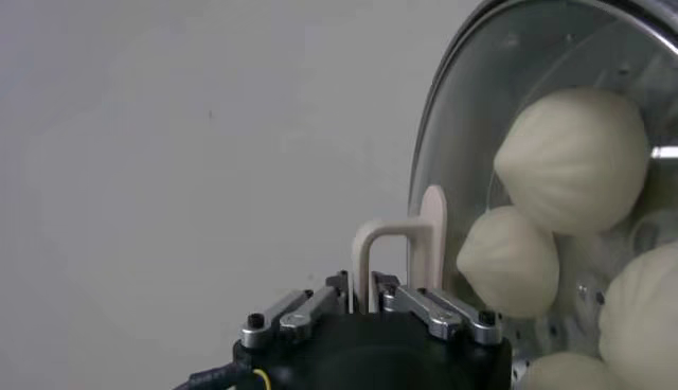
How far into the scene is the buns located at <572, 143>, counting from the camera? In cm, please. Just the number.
17.3
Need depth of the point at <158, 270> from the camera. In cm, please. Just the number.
48.5
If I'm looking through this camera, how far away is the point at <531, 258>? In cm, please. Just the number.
21.6
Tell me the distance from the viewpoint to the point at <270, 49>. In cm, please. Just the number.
45.6
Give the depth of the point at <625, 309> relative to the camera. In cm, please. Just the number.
13.6
